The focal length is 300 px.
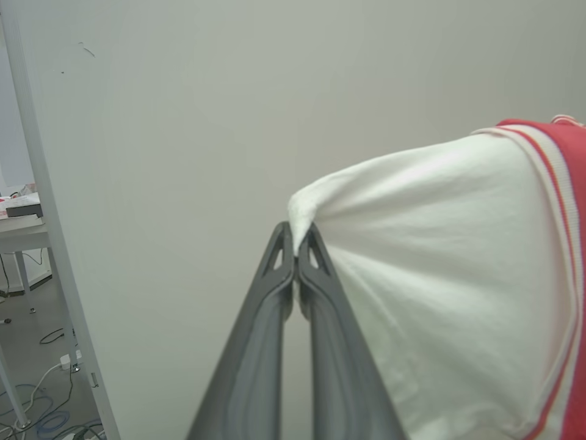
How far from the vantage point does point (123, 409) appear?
61.3cm

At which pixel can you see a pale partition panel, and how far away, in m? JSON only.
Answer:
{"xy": [260, 91], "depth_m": 0.488}

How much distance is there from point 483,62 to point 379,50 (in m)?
0.201

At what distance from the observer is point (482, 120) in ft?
1.824

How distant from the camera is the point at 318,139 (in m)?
0.526

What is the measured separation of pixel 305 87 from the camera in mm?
499

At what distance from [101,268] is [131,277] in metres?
0.055

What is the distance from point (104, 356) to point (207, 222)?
35.3 cm

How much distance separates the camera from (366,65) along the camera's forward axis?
0.505 meters

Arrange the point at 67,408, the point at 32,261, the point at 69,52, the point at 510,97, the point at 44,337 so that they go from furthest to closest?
the point at 32,261, the point at 44,337, the point at 67,408, the point at 510,97, the point at 69,52

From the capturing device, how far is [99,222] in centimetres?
50.3

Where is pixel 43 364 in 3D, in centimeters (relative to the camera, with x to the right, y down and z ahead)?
(-126.5, 73.4, 143.9)

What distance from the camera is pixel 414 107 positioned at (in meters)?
0.535

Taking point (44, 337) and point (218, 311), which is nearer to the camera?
point (218, 311)

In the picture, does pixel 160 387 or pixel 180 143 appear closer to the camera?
pixel 180 143

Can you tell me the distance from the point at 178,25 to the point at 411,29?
38.7cm

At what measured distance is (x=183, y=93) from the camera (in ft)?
1.537

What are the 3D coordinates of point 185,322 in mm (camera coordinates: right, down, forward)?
(-211, 201, 579)
